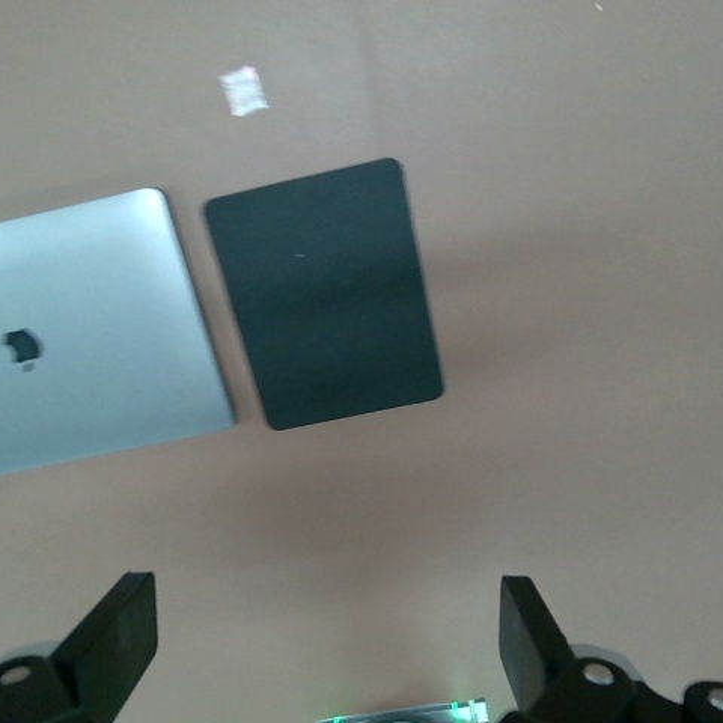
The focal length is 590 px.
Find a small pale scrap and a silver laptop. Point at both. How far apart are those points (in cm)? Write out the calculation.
Small pale scrap: pixel (243, 83), depth: about 43.7 cm
Silver laptop: pixel (45, 339), depth: about 49.3 cm
Offset in the image plane: about 26.1 cm
Depth offset = 49.3 - 43.7 = 5.6 cm
Straight-line distance = sqrt(offset in the image plane^2 + depth offset^2) = sqrt(26.1^2 + 5.6^2) = 26.7 cm
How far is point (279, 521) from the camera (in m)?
0.566
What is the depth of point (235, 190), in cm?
46.4
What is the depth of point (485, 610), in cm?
60.4
